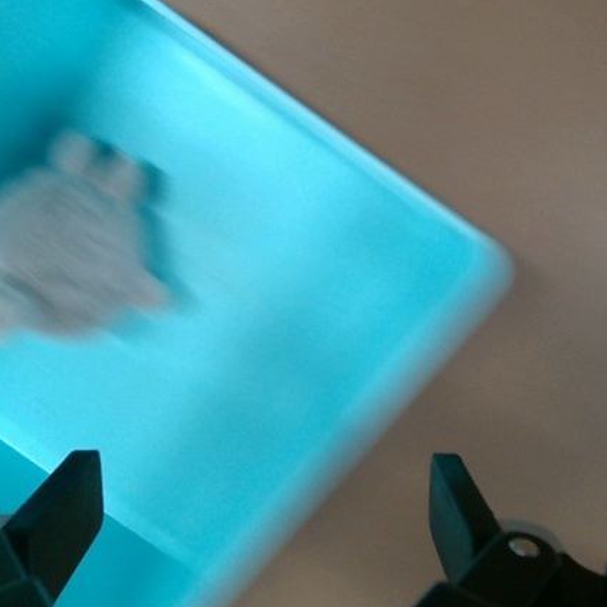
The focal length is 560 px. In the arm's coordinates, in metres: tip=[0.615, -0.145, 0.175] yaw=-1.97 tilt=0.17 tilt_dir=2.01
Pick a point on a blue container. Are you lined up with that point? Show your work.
Blue container: at (327, 285)
Going straight down, the gripper lands at: (317, 314)
Gap right in the image ≈ 0.007 m
Gap up in the image ≈ 0.018 m
Image right, in the arm's axes = (cos(yaw), sin(yaw)) = (cos(-1.97), sin(-1.97)) = (-0.389, -0.921)
Image up, in the arm's axes = (-sin(yaw), cos(yaw)) = (0.921, -0.389)
Move = gap right × image right + gap up × image up = 0.007 × (-0.389, -0.921) + 0.018 × (0.921, -0.389) = (0.014, -0.013) m
Goal = tip + move = (0.615, -0.145) + (0.014, -0.013) = (0.629, -0.158) m
Distance to move = √(0.014² + (-0.013)²) = 0.019 m
Lined up (within 0.02 m)? 0.019 < 0.02, so yes
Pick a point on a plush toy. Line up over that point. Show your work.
Plush toy: at (58, 256)
Going straight down, the gripper lands at: (317, 314)
Gap right in the image ≈ -0.125 m
Gap up in the image ≈ 0.047 m
Image right, in the arm's axes = (cos(yaw), sin(yaw)) = (cos(-1.97), sin(-1.97)) = (-0.389, -0.921)
Image up, in the arm's axes = (-sin(yaw), cos(yaw)) = (0.921, -0.389)
Move = gap right × image right + gap up × image up = -0.125 × (-0.389, -0.921) + 0.047 × (0.921, -0.389) = (0.092, 0.097) m
Goal = tip + move = (0.615, -0.145) + (0.092, 0.097) = (0.707, -0.048) m
Distance to move = √(0.092² + 0.097²) = 0.134 m
Lined up before moving (within 0.02 m)? 0.134 ≥ 0.02, so no
